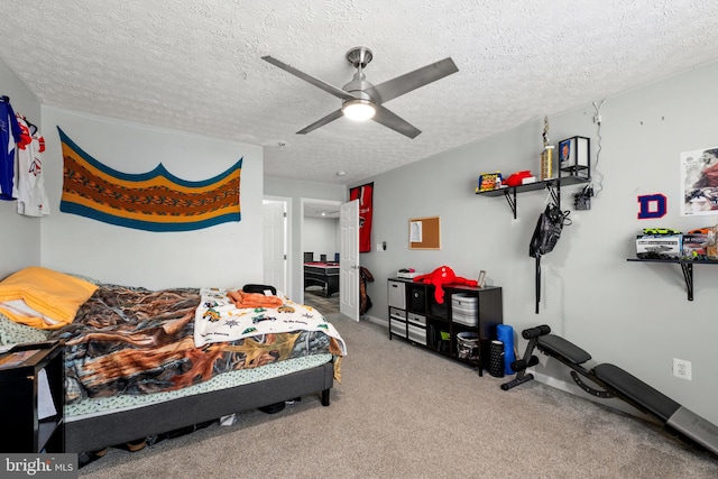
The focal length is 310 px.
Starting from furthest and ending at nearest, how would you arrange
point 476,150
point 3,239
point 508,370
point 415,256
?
point 415,256 → point 476,150 → point 508,370 → point 3,239

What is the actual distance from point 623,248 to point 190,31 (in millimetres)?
3267

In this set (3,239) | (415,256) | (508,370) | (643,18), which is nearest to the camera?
(643,18)

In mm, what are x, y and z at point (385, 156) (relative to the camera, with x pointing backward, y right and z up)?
(-4113, 350, 1103)

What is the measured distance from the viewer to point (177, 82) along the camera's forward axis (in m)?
2.26

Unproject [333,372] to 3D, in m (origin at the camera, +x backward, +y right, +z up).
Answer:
(-2.41, -0.20, -1.04)

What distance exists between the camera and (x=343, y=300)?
5488 mm

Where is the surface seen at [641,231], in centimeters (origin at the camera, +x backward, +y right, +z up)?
(-228, 208, 6)

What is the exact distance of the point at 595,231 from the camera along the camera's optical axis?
2.53 m

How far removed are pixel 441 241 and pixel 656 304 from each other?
2.10 metres

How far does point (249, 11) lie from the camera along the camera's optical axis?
1.56 m

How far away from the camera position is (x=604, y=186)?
8.14ft

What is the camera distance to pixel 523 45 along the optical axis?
1.82 m

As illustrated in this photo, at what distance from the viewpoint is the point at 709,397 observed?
198cm

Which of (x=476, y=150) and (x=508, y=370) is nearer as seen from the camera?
(x=508, y=370)

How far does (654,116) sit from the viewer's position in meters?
2.23

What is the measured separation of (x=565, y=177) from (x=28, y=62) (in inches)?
155

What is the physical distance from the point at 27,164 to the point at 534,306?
4239 mm

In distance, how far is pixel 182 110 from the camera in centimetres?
275

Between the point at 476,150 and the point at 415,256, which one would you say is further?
the point at 415,256

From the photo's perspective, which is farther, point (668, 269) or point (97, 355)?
point (668, 269)

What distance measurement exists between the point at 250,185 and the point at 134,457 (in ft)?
9.00

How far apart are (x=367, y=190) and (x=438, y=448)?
4041 mm
